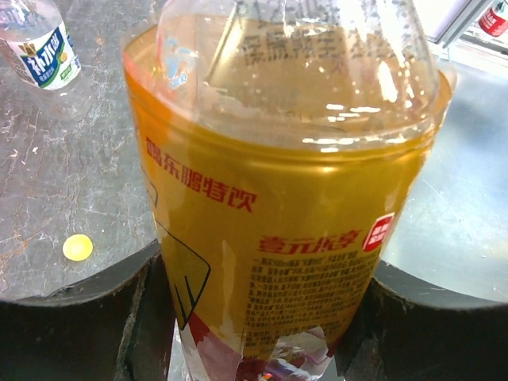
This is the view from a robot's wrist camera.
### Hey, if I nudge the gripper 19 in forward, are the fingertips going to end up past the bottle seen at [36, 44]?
Yes.

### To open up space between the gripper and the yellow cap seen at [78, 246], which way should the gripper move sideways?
Right.

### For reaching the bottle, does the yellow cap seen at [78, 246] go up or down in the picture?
Up.

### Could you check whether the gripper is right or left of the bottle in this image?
Right.

